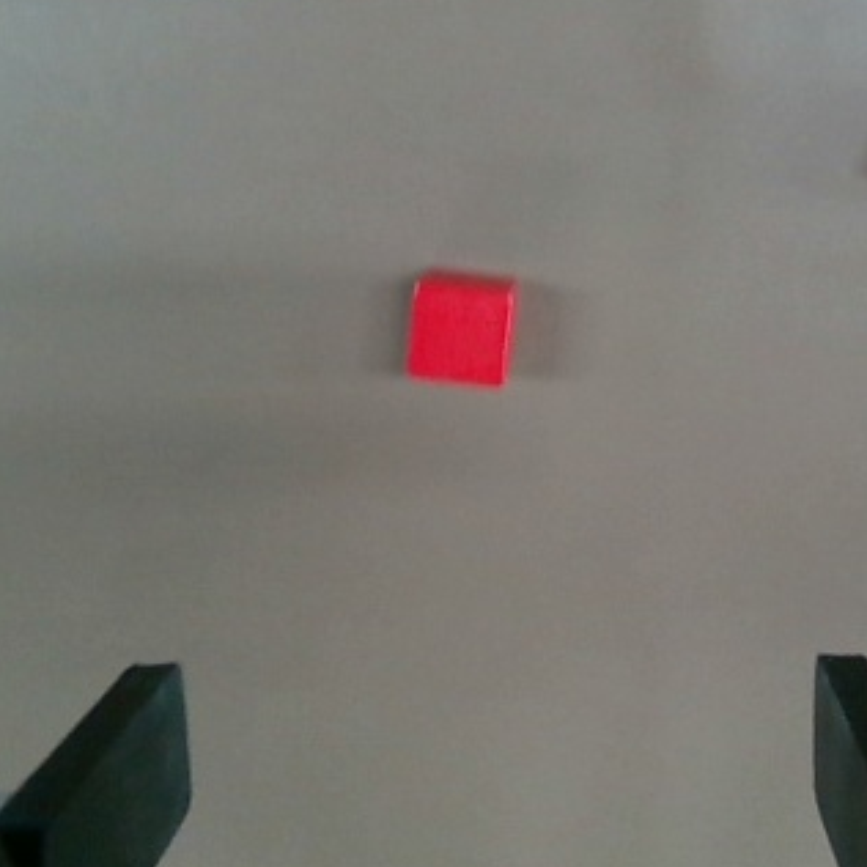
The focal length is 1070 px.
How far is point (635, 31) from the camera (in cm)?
54.7
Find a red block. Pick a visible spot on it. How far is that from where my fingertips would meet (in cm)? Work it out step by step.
Where the fingertips would meet: pixel (507, 680), depth ≈ 16.4 cm
Red block: pixel (465, 314), depth ≈ 52.5 cm
Forward = object depth - fingertip depth = 52.5 - 16.4 = 36.1 cm
Right of the fingertips ≈ -4.3 cm
Down from the fingertips ≈ -4.5 cm
Total distance = √(forward² + right² + down²) = √(36.1² + (-4.3)² + (-4.5)²) = 36.6 cm
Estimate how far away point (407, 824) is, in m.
0.624
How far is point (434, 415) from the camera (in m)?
0.581
